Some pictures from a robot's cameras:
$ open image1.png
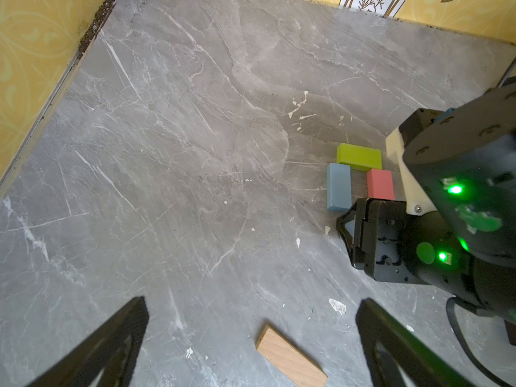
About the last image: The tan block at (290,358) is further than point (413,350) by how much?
0.167 metres
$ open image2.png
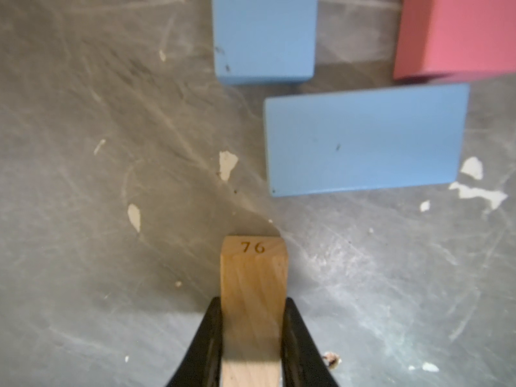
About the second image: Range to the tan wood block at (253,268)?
0.075 metres
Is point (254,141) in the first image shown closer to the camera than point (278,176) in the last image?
No
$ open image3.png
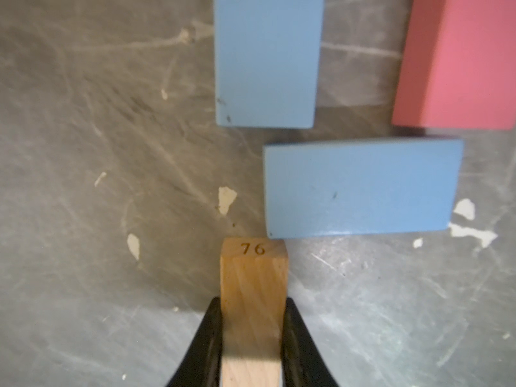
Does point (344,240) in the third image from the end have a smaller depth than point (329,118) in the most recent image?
No
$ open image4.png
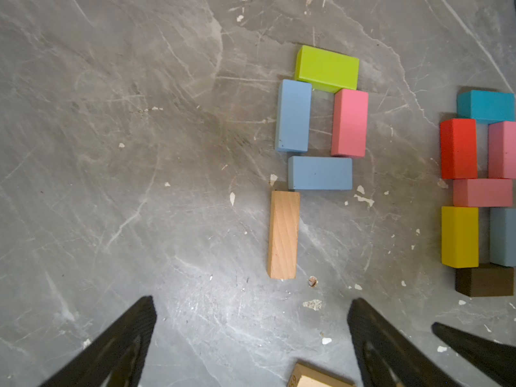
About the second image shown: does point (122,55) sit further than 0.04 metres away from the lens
Yes
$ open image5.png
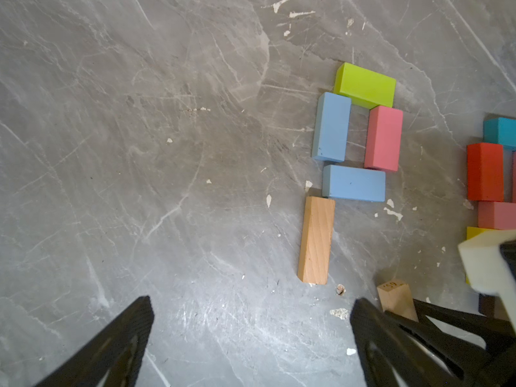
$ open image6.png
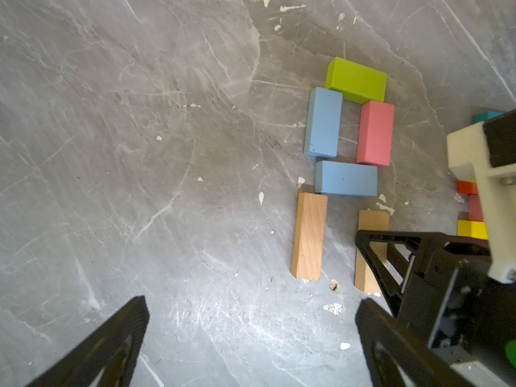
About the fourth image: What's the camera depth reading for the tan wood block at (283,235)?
0.202 metres
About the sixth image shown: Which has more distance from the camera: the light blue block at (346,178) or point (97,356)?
The light blue block at (346,178)
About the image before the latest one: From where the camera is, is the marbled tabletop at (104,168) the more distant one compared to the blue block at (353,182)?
No
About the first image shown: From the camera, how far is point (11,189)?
0.264 metres
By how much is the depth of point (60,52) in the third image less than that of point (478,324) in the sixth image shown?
0.048 metres
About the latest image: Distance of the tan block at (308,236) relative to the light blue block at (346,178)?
0.066 metres
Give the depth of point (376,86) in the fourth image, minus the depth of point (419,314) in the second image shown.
0.128 metres
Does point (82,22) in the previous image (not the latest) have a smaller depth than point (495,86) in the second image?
No
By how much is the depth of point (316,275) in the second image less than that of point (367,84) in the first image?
0.283 metres
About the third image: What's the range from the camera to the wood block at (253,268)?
0.075 metres
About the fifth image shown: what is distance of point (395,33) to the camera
0.250 metres
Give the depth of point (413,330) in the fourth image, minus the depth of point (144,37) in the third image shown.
0.180 metres
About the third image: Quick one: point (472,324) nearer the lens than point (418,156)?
No
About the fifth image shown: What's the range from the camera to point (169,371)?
0.191 metres
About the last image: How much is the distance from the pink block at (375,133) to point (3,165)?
0.331 metres
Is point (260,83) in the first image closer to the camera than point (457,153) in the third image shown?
No
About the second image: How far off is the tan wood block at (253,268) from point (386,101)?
0.064 metres
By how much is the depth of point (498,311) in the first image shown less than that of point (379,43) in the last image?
0.116 metres
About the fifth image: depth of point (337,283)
0.228 metres
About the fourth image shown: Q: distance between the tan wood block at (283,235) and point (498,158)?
0.263 metres
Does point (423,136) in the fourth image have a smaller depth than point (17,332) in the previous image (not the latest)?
No
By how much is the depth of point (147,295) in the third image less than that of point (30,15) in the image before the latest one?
0.076 metres
